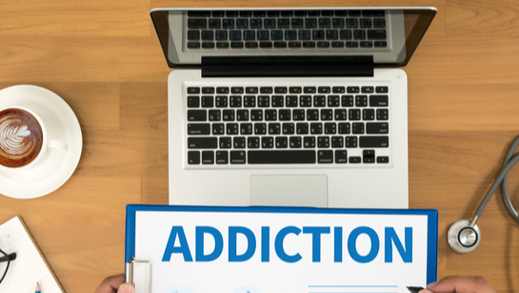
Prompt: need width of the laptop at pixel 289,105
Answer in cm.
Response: 31.9 centimetres

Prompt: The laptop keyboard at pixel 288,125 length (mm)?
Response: 272 millimetres

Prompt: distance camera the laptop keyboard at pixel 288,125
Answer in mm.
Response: 686 millimetres

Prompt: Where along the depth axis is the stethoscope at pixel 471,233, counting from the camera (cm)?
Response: 68.7 centimetres

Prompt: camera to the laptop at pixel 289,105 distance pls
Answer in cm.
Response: 69.0 centimetres

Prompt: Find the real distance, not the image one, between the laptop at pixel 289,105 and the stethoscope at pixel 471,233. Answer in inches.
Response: 11.8 inches

